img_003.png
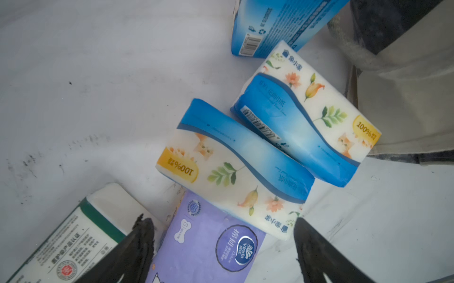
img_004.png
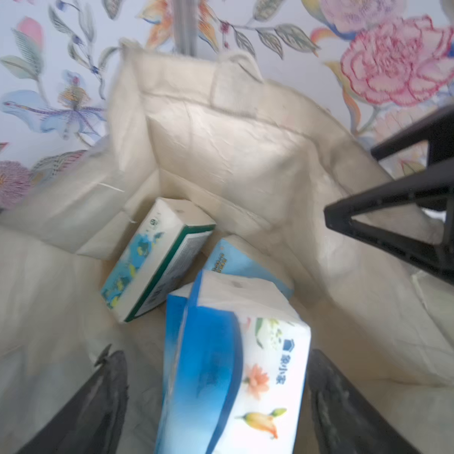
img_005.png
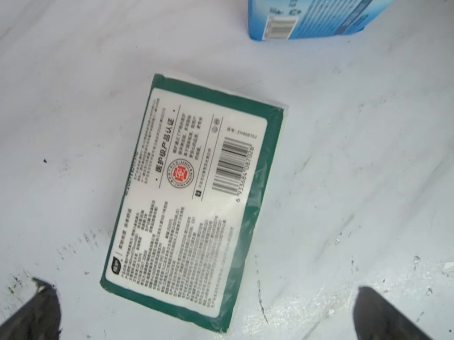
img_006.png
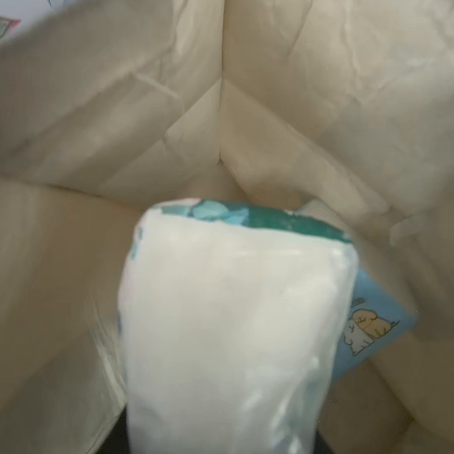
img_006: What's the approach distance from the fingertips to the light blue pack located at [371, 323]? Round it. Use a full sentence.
Ignoring sideways offset, the light blue pack located at [371, 323] is ahead of the fingertips along the tool axis by 7 centimetres.
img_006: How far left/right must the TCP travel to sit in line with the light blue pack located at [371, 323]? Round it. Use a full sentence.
The side-to-side move that centers the gripper on the light blue pack located at [371, 323] is 10 centimetres to the right.
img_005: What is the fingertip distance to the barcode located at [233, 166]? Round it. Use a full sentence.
The gap from the gripper tips to the barcode located at [233, 166] is around 10 centimetres.
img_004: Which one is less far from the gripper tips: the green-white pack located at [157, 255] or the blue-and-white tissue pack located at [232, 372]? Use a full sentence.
Comparing the green-white pack located at [157, 255] with the blue-and-white tissue pack located at [232, 372], the fingertips are nearer to the blue-and-white tissue pack.
